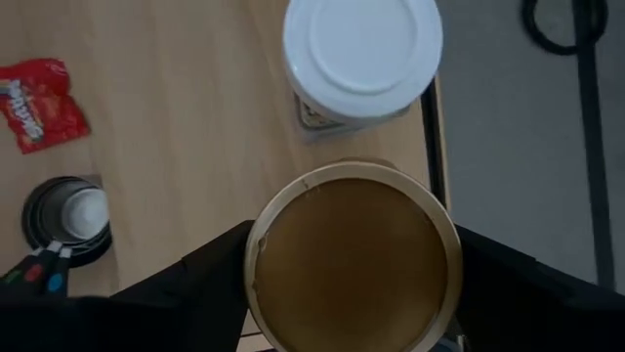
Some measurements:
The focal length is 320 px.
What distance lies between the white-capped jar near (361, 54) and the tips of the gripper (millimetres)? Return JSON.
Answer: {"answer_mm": 57}
